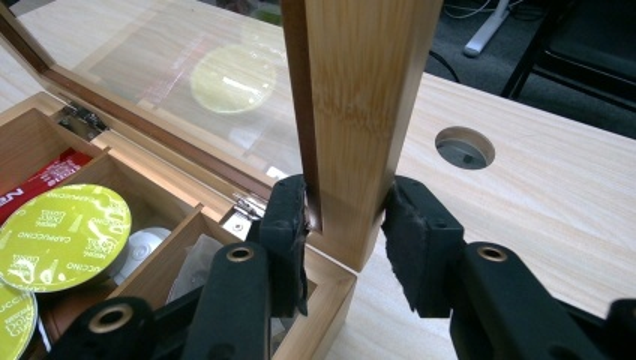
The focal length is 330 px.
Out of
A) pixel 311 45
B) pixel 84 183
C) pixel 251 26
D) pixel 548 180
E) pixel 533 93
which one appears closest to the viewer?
pixel 311 45

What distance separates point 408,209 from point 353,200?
0.015 meters

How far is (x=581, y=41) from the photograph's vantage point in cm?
76.2

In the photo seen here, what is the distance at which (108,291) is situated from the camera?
0.162 metres

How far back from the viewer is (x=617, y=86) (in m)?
0.720

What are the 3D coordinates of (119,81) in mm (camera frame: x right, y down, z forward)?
(-204, -101, 333)

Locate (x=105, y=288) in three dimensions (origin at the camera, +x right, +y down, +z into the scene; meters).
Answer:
(-0.106, 0.055, 0.162)

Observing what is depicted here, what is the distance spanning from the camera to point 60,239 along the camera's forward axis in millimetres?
145

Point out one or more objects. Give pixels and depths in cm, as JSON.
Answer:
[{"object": "green capsule", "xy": [65, 225], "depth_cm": 14.9}]

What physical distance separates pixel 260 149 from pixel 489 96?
23.0 centimetres

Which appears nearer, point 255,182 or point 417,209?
point 417,209

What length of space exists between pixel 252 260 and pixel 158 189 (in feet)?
0.415

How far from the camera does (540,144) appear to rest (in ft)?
0.923

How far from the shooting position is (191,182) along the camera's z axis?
164mm

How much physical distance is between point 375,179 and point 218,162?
0.335 ft

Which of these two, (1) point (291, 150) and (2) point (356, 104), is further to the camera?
(1) point (291, 150)

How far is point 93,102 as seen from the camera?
0.185m

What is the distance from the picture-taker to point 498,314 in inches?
2.00
